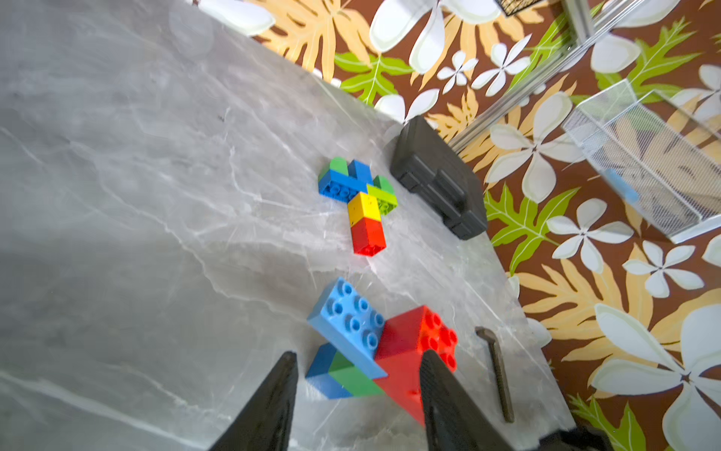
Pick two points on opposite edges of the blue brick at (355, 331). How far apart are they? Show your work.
Actual size ≈ 3.6 cm
Opposite edges: (338, 350), (375, 310)
Size in pixels = √((375 - 338)² + (350 - 310)²) = 54 px
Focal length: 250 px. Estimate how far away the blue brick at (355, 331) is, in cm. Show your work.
Distance = focal length · actual size / size in pixels = 250 · 3.6 / 54 = 16.7 cm
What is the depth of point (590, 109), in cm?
50.2
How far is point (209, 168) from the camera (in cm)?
26.4
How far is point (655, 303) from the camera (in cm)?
48.1
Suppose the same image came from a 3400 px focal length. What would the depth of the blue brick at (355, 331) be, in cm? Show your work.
Distance = focal length · actual size / size in pixels = 3400 · 3.6 / 54 = 226.7 cm
